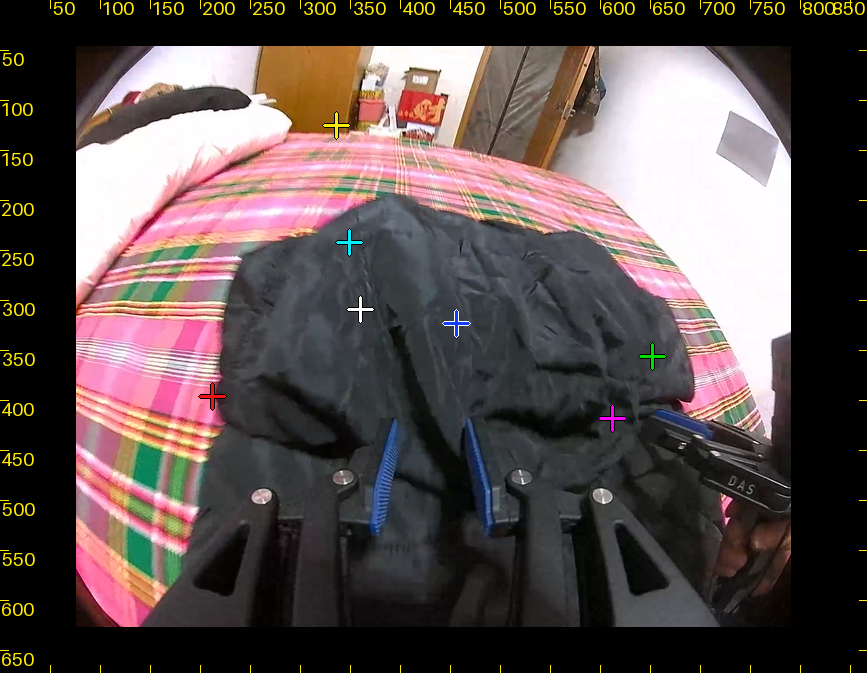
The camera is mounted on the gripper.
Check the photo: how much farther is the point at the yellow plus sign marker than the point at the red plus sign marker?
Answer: about 1.288 m
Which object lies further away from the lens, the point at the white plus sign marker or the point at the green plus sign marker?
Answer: the point at the green plus sign marker
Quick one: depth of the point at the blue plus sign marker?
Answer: about 0.141 m
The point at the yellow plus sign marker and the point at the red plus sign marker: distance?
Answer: about 2.228 m
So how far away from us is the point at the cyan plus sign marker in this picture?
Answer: about 0.159 m
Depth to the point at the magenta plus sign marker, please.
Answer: about 0.146 m
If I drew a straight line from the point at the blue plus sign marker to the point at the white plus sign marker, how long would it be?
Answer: about 0.051 m
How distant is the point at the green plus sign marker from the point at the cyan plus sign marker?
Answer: about 0.252 m
